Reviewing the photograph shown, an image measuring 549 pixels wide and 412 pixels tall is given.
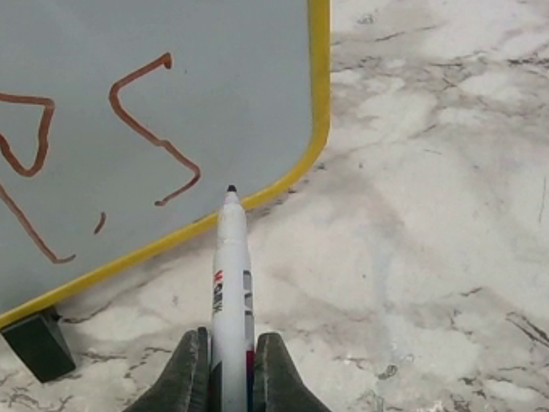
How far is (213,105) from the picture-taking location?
7.03 inches

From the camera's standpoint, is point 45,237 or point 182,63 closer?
point 182,63

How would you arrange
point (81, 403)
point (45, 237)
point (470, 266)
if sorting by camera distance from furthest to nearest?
1. point (470, 266)
2. point (81, 403)
3. point (45, 237)

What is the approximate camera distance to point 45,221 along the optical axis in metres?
0.179

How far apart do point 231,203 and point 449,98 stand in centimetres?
12.0

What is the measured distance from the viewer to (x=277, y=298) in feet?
0.747

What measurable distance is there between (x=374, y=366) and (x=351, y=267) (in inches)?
1.45

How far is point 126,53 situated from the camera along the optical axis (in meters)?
0.152

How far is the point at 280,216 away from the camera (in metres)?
0.239

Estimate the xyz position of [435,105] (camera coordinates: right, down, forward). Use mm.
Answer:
(65, -40, 259)

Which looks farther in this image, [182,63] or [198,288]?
[198,288]

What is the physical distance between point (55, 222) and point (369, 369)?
116mm

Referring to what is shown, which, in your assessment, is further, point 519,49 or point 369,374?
point 519,49

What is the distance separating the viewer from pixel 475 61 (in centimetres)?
26.7

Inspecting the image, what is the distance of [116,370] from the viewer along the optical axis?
21.6cm

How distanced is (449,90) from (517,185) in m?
0.047

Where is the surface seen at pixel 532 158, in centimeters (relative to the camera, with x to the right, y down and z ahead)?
(10.1, -1.8, 25.2)

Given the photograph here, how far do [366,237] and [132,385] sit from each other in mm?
100

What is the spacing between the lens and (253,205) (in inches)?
8.79

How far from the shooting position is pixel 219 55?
16.6 cm

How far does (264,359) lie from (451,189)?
14.7 cm

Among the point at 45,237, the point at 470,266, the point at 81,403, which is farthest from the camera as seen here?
the point at 470,266

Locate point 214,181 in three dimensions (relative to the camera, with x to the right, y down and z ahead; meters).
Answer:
(-0.019, -0.008, 0.203)
